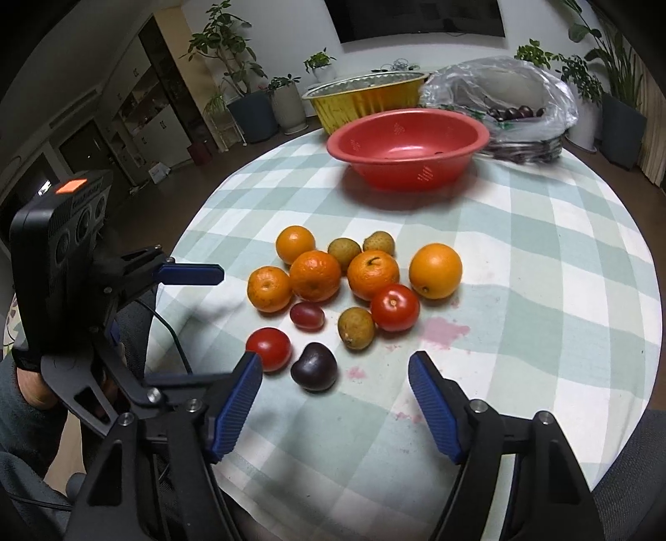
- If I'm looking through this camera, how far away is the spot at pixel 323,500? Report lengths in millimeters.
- 110 millimeters
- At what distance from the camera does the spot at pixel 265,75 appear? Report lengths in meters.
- 1.668 meters
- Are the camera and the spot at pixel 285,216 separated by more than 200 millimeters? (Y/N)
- Y
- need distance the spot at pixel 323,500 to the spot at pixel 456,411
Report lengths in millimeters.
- 100 millimeters
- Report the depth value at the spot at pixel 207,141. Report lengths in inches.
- 97.5 inches
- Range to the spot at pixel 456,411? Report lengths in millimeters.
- 72 millimeters
